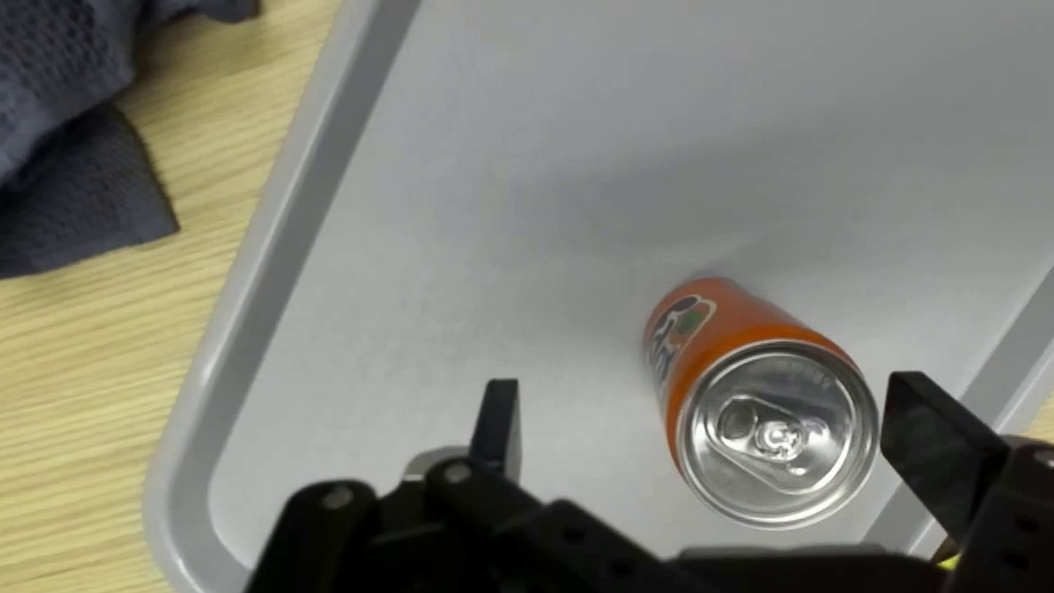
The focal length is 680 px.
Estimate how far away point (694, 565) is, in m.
0.097
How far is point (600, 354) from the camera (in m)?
0.289
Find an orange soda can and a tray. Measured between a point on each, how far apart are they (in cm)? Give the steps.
Orange soda can: pixel (768, 410), depth ~ 19.6 cm
Tray: pixel (884, 156), depth ~ 26.9 cm
Offset in the image plane ~ 11.4 cm
Depth offset = 26.9 - 19.6 = 7.3 cm
Straight-line distance = sqrt(offset in the image plane**2 + depth offset**2) = sqrt(11.4**2 + 7.3**2) = 13.5 cm
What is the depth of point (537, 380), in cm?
29.2
